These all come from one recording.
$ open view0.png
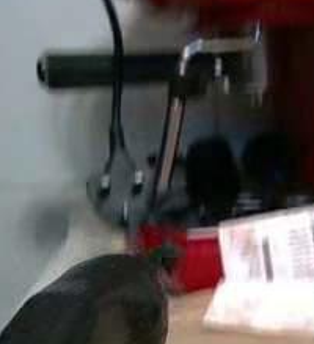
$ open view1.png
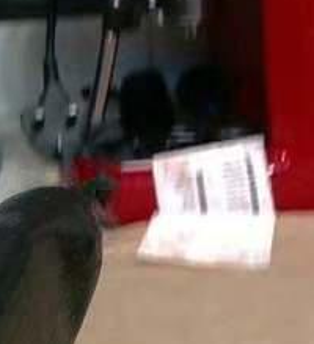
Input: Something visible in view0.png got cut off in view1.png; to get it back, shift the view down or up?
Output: Up.
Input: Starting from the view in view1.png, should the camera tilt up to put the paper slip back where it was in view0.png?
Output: Yes.
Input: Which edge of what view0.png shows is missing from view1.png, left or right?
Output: Left.
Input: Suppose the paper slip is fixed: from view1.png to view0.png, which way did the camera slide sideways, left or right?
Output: Left.
